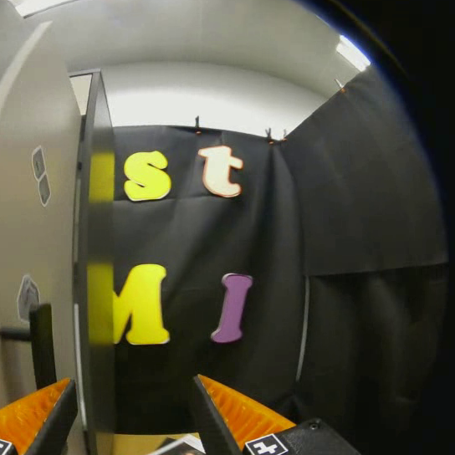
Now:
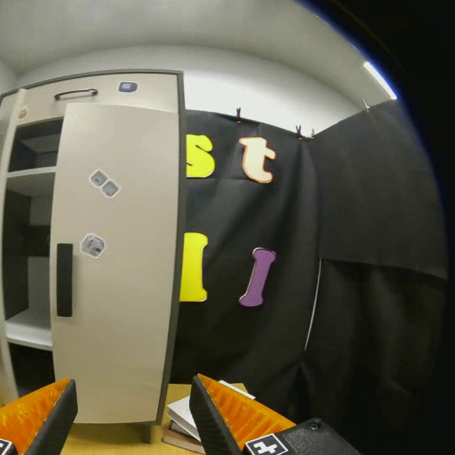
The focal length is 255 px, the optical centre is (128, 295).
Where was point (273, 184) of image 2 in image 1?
[243, 197]
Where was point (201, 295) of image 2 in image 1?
[162, 336]
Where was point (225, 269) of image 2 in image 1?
[189, 303]
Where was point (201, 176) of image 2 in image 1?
[155, 198]
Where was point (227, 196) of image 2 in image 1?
[188, 217]
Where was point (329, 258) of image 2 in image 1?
[317, 274]
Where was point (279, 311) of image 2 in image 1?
[262, 342]
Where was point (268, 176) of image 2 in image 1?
[236, 189]
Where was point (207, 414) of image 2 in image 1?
on the gripper
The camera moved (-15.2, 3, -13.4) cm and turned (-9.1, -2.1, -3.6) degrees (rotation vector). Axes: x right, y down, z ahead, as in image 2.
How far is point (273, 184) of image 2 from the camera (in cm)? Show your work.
Match in image 1: (243, 197)
Lens distortion: too large to triangulate
Depth ~ 88.5 cm
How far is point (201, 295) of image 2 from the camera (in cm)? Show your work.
Match in image 1: (162, 336)
Lens distortion: too large to triangulate
Depth ~ 103.3 cm
